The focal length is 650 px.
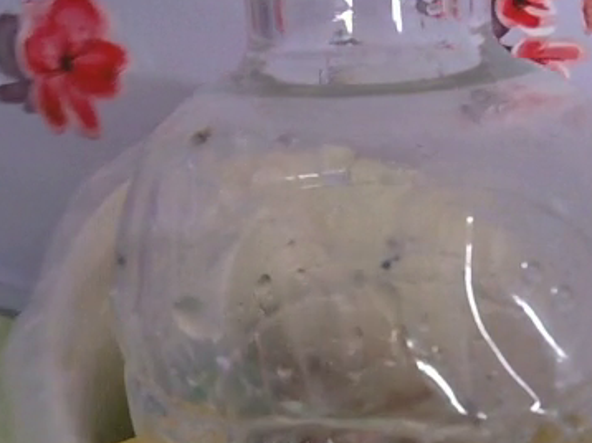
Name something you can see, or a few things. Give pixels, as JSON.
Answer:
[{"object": "clear bottle", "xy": [376, 318]}]

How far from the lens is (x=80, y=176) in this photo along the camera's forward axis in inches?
20.25

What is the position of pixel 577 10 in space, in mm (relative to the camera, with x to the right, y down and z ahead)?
(170, -128, 372)

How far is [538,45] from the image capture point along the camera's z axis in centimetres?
39.1

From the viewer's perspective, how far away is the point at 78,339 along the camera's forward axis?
0.923ft

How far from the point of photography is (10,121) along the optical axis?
489 mm

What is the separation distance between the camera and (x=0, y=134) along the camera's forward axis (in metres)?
0.498

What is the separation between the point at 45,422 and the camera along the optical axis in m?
0.228

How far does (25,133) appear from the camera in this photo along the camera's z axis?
49.4 cm

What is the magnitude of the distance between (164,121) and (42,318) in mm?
239

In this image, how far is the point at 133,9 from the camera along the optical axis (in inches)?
16.36

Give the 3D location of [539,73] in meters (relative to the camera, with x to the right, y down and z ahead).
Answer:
(0.158, -0.096, 0.404)
